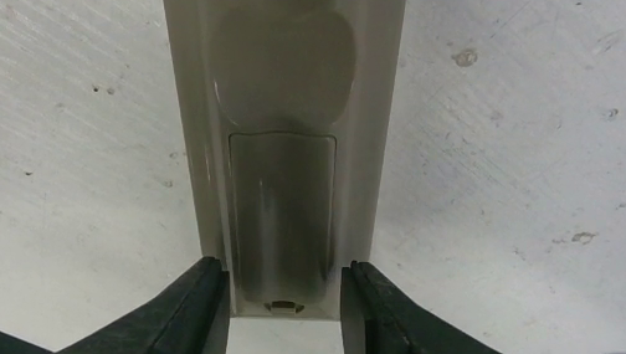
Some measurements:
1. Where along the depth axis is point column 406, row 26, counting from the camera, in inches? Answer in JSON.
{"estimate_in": 5.0}
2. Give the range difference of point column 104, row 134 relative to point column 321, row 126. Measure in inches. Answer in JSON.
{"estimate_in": 1.1}
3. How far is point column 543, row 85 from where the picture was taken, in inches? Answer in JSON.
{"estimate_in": 5.4}
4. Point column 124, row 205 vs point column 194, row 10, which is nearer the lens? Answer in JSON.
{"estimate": "point column 194, row 10"}
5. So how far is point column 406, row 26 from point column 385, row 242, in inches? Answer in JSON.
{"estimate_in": 2.8}
